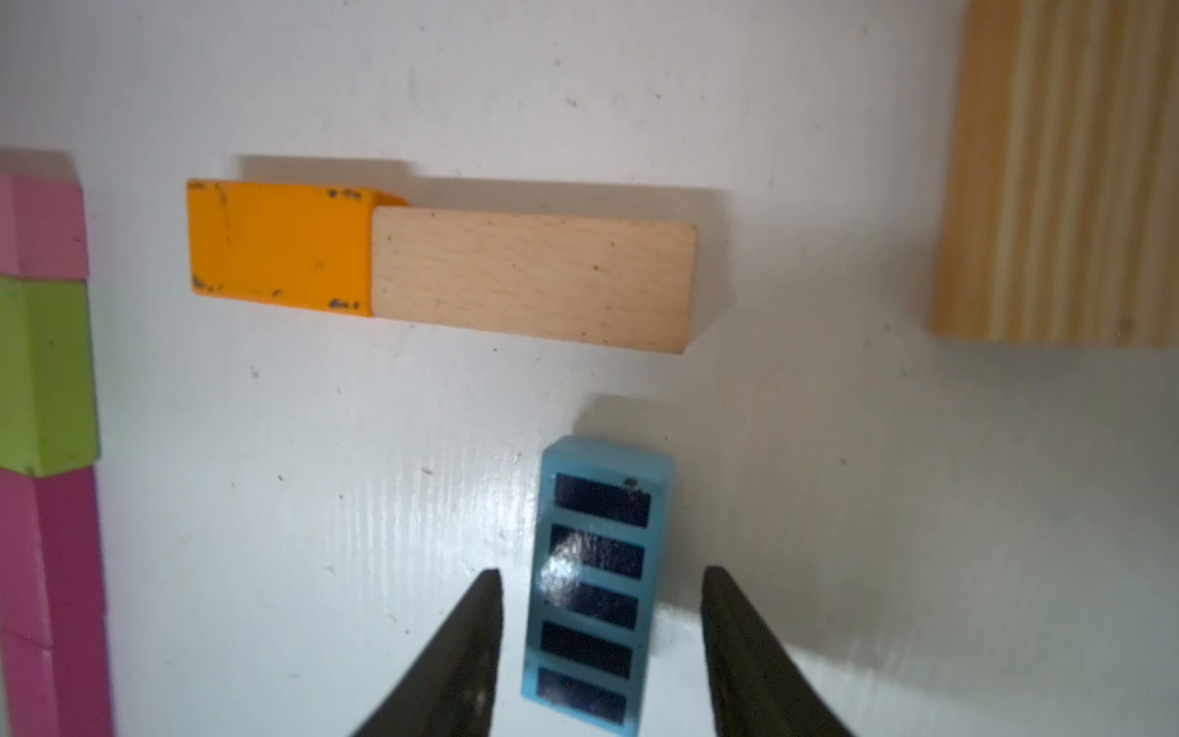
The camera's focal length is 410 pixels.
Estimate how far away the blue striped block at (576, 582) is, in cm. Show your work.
Physical span ≈ 2.7 cm
Edge pixels: (532, 576), (656, 594)
Span in pixels = √((656 − 532)² + (594 − 576)²) = 125 px
Depth = focal length × physical span / span in pixels = 410 × 2.7 / 125 = 8.9 cm
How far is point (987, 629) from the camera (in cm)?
9.3
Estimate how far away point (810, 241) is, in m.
0.090
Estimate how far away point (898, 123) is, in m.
0.084
